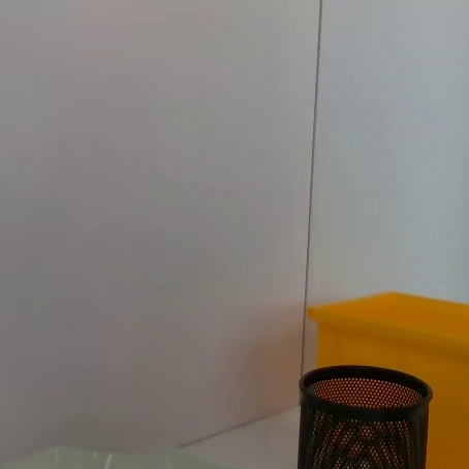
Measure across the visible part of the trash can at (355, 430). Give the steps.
True size ≈ 7.3 cm
Edge pixels: (300, 429), (426, 433)
Size in the image = √((426 − 300)² + (433 − 429)²) = 126 px
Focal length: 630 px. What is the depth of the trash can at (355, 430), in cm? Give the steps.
Depth = focal length × true size ÷ size in the image = 630 × 7.3 ÷ 126 = 36.5 cm
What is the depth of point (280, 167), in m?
0.559
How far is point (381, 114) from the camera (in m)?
0.677
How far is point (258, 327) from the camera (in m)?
0.566
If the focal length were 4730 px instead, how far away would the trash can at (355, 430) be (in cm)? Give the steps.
Depth = focal length × true size ÷ size in the image = 4730 × 7.3 ÷ 126 = 274.0 cm
